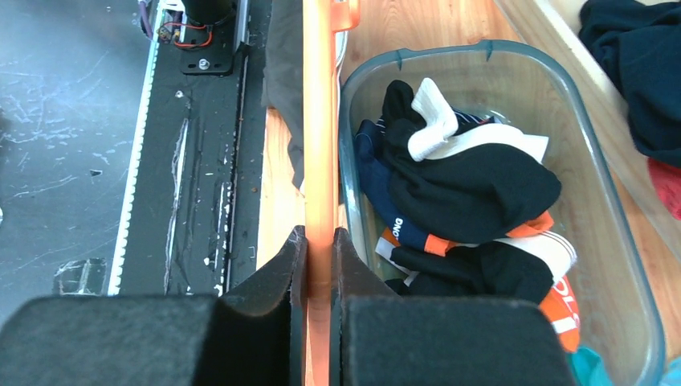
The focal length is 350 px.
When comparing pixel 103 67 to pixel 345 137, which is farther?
pixel 103 67

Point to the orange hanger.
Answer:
[319,121]

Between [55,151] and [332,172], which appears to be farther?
[55,151]

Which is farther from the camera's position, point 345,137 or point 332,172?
point 345,137

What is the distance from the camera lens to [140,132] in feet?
1.43

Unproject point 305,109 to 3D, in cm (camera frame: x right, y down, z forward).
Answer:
(-1.1, -2.8, 12.1)

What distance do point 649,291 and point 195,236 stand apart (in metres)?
0.45

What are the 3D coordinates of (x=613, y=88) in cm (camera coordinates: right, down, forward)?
(30.9, -11.4, 38.3)

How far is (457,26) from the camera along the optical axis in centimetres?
47.5

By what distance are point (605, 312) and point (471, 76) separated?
280mm

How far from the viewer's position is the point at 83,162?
427mm

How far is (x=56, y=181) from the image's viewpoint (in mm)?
420

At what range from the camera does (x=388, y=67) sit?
0.37 metres

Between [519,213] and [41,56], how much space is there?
621 mm

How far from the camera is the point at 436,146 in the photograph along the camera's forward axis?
32.6 cm

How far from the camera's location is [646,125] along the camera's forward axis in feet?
1.07

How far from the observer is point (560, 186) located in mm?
280

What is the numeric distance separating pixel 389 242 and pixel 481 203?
4.33 inches
